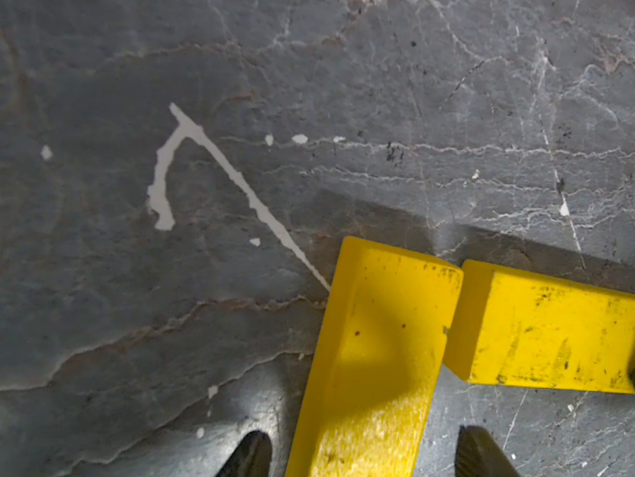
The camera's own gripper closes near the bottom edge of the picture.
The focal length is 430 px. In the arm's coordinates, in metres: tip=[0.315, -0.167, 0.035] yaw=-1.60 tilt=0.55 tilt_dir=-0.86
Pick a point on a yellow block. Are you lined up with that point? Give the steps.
Yellow block: at (371, 358)
Spot straight below the gripper: (352, 443)
Offset right in the picture ≈ 0.004 m
Offset up in the picture ≈ 0.019 m
Picture right, in the arm's axes = (cos(yaw), sin(yaw)) = (cos(-1.60), sin(-1.60)) = (-0.029, -1.000)
Picture up, in the arm's axes = (-sin(yaw), cos(yaw)) = (1.000, -0.029)
Move = offset right × picture right + offset up × picture up = 0.004 × (-0.029, -1.000) + 0.019 × (1.000, -0.029) = (0.019, -0.005) m
New position = tip + move = (0.315, -0.167) + (0.019, -0.005) = (0.334, -0.172) m
Length of the move = √(0.019² + (-0.005)²) = 0.01965 m
Lined up (within 0.02 m)? 0.01965 < 0.02, so yes
